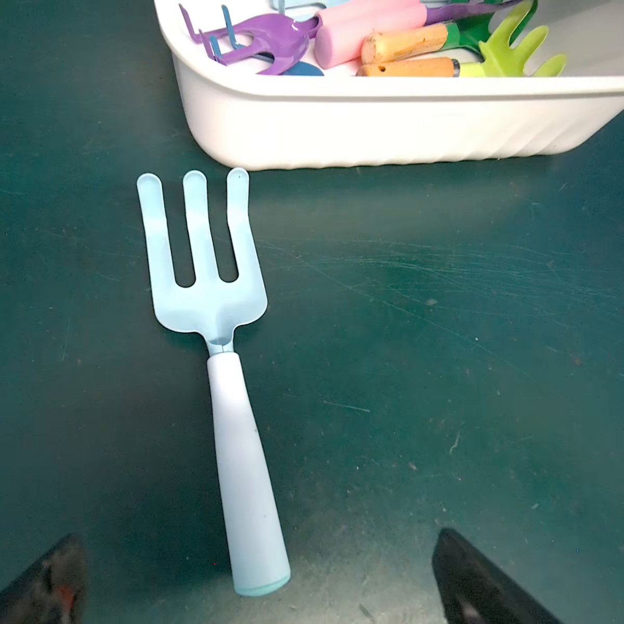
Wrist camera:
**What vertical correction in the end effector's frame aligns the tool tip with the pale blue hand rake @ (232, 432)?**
down by 1.0 inches

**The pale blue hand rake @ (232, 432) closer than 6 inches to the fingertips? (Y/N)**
Y

